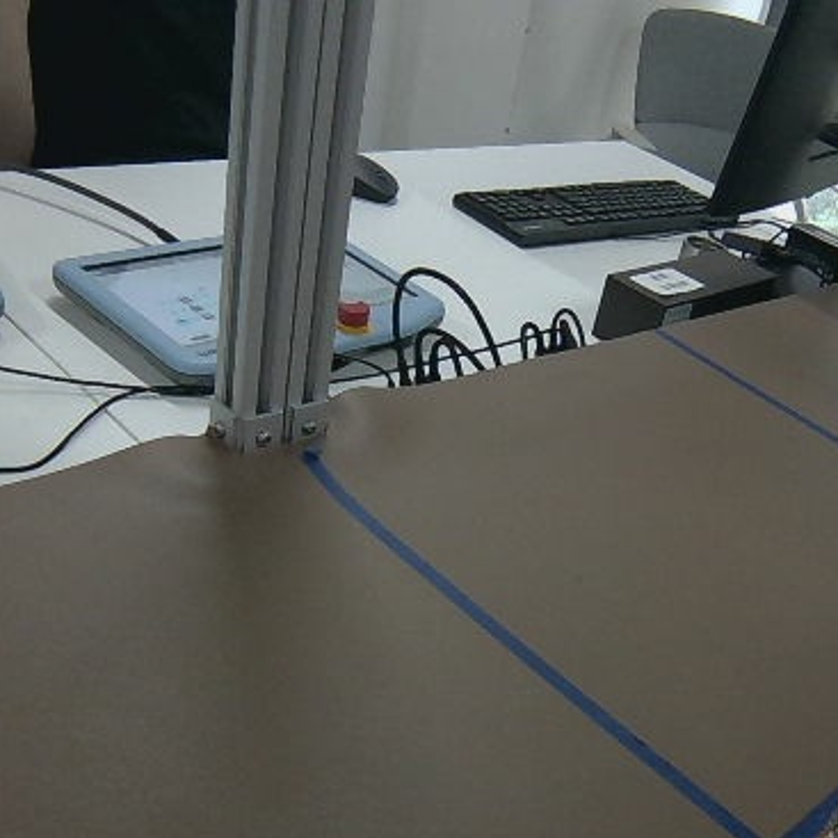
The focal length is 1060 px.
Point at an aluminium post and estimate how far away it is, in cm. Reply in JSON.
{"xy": [291, 220], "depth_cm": 56.1}
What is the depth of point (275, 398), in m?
0.621
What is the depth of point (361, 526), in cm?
59.9
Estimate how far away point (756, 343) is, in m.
0.950
